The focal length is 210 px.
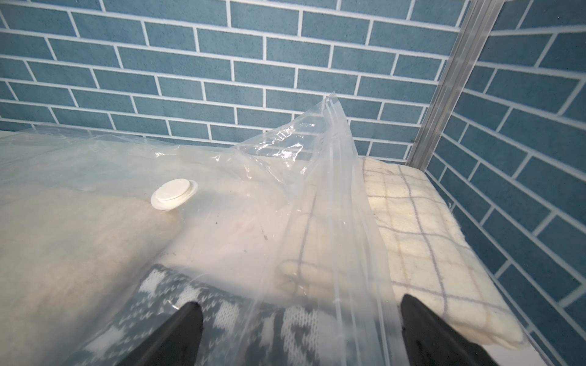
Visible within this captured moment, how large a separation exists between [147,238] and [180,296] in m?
0.089

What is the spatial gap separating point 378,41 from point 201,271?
451 millimetres

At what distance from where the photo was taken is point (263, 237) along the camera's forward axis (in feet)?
0.907

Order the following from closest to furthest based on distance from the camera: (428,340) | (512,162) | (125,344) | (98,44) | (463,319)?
(428,340) < (125,344) < (463,319) < (512,162) < (98,44)

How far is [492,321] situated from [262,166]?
0.379 m

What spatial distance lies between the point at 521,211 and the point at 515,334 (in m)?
0.190

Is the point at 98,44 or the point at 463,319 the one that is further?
the point at 98,44

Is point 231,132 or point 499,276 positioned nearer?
point 499,276

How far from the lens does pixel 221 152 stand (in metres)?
0.460

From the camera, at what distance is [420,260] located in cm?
20.9

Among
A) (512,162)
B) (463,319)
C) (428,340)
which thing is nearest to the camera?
(428,340)

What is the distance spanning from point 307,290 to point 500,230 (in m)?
0.325

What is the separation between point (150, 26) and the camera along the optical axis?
372 mm

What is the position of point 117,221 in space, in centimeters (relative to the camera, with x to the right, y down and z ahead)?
(-19.5, 3.2, 22.4)

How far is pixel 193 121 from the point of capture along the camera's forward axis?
0.464 metres

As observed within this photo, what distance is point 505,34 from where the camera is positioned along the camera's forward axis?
0.322 m

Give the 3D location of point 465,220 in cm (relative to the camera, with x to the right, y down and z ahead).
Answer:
(30.8, 5.2, 37.4)

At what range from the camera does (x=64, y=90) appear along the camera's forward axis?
42.9cm

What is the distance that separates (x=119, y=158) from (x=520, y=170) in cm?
65.9

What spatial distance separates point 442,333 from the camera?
69mm

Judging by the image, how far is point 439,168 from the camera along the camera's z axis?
44.6cm

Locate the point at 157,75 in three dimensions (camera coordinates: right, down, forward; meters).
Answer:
(-0.280, -0.216, 0.414)

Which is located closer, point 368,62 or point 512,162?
point 512,162
